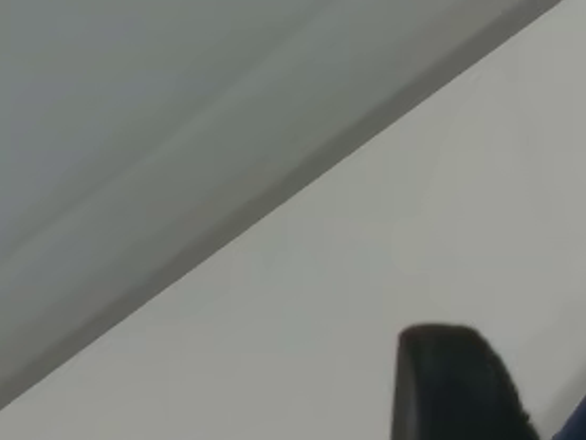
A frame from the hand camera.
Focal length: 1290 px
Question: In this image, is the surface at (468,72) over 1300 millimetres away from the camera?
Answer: Nope

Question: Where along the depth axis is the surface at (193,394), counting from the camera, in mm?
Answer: 674 millimetres

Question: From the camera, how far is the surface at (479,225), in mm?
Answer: 688 millimetres

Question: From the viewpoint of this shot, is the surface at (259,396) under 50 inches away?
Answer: Yep

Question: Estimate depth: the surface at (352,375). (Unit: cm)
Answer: 66.4 centimetres

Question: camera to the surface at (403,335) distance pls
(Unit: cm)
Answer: 66.2 centimetres

